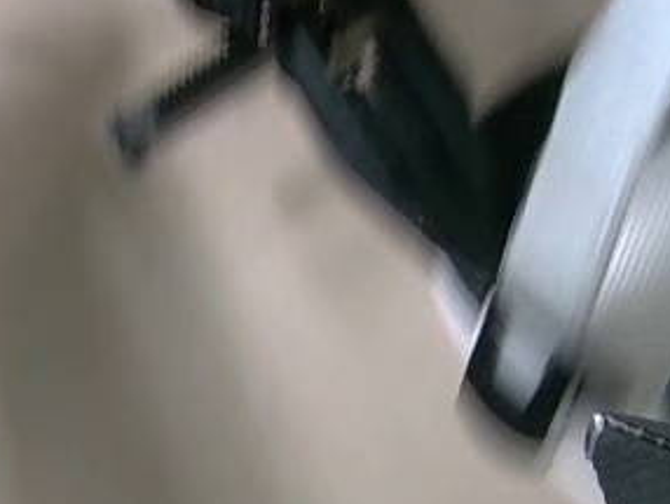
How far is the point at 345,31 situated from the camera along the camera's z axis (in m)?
0.19

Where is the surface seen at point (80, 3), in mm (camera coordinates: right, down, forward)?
(-92, -90, 331)

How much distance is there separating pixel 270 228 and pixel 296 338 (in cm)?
3.4

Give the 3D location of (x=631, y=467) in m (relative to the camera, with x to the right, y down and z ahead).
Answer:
(0.030, 0.022, 0.098)

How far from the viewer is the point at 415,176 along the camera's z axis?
17.8 centimetres

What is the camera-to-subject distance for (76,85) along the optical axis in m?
0.31

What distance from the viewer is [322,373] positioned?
0.21 metres

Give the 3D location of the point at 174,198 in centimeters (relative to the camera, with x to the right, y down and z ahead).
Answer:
(-4.6, -1.5, 26.0)

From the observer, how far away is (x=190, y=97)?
22.2 cm

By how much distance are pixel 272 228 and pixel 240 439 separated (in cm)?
5.7

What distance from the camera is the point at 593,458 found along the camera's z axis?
106 millimetres

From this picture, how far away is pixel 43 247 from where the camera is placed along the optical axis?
27.7 centimetres

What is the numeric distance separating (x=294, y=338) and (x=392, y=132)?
0.06 metres

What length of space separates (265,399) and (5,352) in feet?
0.32

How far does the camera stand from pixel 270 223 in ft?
0.79

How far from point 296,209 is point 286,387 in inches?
1.92

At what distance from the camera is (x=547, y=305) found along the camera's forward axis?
0.425 feet
